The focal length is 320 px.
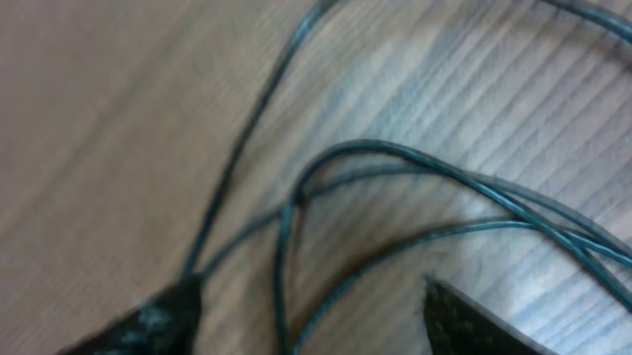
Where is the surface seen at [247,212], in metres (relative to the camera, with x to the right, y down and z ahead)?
(-0.035, 0.018, 0.163)

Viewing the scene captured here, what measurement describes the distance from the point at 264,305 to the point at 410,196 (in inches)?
3.50

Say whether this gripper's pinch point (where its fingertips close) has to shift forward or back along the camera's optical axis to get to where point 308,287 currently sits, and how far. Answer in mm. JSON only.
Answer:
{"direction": "forward", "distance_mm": 59}

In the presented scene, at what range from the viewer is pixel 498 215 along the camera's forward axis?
0.444ft

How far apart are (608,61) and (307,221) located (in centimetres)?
14.2

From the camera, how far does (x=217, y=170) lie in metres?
0.168

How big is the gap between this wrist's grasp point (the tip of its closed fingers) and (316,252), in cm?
5.9

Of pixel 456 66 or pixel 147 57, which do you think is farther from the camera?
pixel 147 57

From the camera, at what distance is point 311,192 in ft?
0.510

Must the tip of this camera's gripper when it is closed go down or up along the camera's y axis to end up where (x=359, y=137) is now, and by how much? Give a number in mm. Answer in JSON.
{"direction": "up", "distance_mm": 53}

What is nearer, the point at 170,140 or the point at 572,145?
the point at 572,145

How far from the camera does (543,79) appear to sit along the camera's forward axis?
13.3 centimetres

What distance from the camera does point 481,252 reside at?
0.448 feet

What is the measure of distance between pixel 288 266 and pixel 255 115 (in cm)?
7.8

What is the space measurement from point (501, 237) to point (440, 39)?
0.297ft

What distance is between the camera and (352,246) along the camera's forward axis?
150 millimetres

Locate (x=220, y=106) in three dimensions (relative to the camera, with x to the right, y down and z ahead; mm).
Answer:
(-51, -38, 169)

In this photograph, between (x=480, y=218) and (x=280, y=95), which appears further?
(x=280, y=95)

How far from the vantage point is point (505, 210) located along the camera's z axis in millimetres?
135

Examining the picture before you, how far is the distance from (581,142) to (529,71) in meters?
0.036

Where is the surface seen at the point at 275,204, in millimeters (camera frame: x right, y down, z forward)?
(-21, 13, 160)

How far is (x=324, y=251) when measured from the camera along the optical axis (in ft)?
0.502

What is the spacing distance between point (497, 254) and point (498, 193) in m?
0.026

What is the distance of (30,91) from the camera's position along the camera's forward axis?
203mm

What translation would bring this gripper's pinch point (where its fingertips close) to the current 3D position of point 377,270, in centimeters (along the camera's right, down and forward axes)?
(2.9, 0.9, 5.1)
